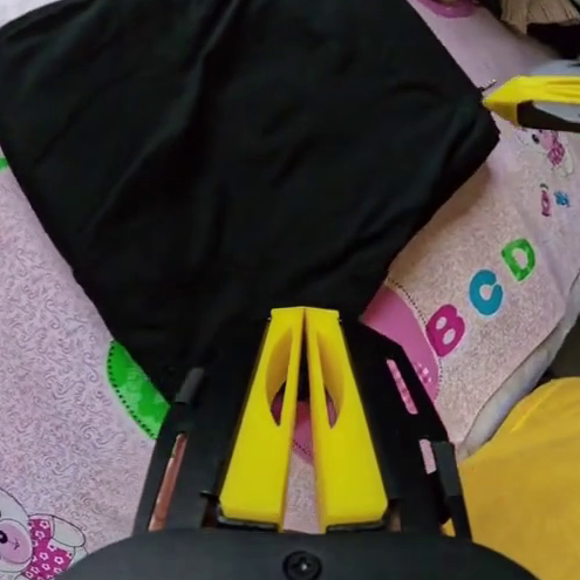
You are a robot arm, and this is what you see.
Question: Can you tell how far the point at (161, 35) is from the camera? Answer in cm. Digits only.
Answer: 23.1

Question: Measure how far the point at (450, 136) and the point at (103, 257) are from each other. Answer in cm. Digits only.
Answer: 33.1

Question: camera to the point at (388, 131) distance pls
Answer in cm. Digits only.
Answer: 28.4

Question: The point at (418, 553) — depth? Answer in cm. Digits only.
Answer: 4.4

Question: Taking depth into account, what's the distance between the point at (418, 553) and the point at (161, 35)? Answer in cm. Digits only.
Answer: 35.5

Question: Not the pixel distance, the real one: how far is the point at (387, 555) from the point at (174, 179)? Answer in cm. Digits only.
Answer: 25.7

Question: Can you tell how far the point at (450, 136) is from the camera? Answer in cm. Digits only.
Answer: 29.2

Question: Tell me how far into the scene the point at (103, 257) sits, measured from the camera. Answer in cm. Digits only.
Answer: 22.2

